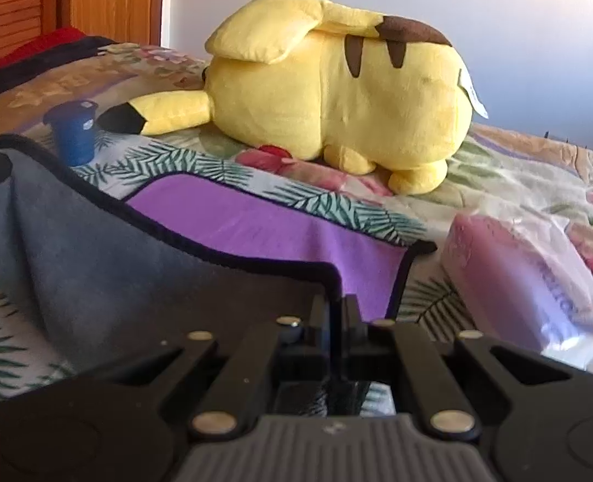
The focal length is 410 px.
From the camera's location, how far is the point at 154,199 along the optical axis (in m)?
0.389

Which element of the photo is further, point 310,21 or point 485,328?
point 310,21

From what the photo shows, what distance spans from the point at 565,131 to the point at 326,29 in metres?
1.204

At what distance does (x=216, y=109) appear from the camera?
52.6 centimetres

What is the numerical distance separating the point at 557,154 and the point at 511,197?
0.221 meters

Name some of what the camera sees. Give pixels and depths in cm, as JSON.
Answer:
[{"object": "pink tissue pack", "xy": [525, 283], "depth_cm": 25.6}]

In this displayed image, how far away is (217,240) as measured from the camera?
349 millimetres

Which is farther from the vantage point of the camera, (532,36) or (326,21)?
(532,36)

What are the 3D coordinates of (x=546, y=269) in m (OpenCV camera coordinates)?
(0.188, 0.025, 0.265)

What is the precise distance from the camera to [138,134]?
512 mm

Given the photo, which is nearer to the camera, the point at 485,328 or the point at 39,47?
the point at 485,328

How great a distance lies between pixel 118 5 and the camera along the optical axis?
54.11 inches

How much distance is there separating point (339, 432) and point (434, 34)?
0.523m

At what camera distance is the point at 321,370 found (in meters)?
0.094

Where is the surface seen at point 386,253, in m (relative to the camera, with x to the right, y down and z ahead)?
(0.081, 0.011, 0.359)

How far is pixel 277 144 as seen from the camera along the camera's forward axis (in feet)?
1.722

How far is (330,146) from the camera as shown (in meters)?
0.524

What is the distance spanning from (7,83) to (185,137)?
427 mm
